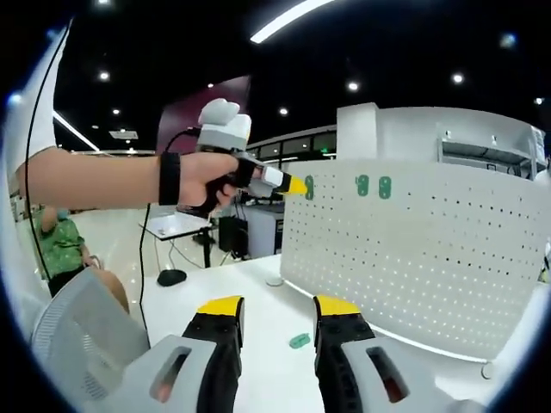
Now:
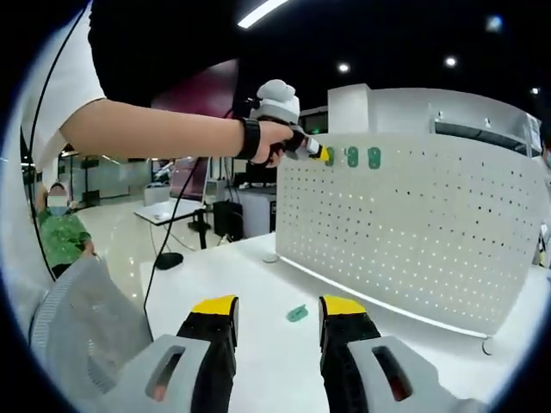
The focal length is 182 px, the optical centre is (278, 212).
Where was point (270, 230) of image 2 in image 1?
[275, 249]
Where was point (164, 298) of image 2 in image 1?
[165, 315]
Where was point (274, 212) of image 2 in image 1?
[279, 231]
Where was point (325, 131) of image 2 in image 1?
[334, 151]
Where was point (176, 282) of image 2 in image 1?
[178, 299]
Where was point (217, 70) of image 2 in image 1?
[229, 85]
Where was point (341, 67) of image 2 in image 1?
[350, 86]
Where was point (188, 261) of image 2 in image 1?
[192, 279]
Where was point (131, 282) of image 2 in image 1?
[132, 290]
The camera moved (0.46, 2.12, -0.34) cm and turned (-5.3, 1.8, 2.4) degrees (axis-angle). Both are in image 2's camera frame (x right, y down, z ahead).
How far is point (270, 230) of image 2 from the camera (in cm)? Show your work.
Same point in image 1: (275, 249)
Lens distortion: small
Corrected for the turn = (275, 249) rotated by (5.3, -1.8, -2.4) degrees = (271, 232)
Disparity in y = 232 - 230 = 2 px, too small to triangulate
Estimated depth: about 249.0 cm
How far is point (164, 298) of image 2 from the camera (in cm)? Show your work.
Same point in image 1: (165, 315)
Lens distortion: too large to triangulate
Estimated depth: about 32.7 cm
